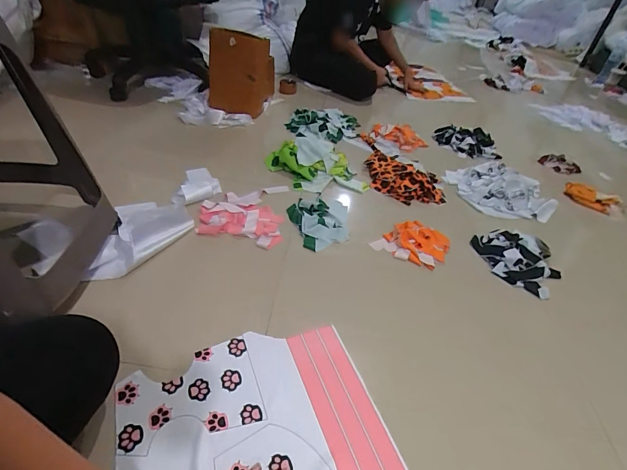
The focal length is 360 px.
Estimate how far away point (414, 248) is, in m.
0.912
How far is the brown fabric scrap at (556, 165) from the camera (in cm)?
138.8
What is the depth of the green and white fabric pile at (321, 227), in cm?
94.8
